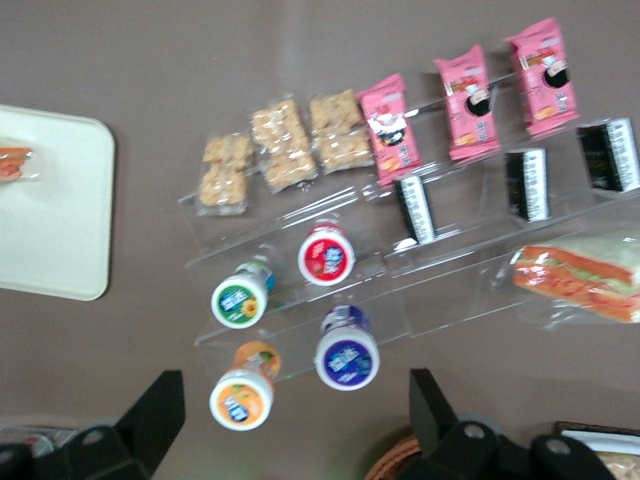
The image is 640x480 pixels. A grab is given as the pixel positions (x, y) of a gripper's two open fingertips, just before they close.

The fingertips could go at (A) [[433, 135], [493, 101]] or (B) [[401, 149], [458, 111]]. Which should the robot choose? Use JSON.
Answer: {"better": "A", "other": "finger_hits_object"}

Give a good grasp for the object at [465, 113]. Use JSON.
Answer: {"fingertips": [[429, 116], [492, 95]]}

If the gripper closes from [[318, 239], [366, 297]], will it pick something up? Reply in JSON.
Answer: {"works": false, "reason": "finger_hits_object"}

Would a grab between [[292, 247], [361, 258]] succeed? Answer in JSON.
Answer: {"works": true}

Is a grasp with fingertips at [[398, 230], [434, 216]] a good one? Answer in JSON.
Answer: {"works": true}

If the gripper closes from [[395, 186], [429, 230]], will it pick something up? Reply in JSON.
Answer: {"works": false, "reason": "too_narrow"}

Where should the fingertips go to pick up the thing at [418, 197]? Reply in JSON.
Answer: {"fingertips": [[390, 213], [434, 199]]}

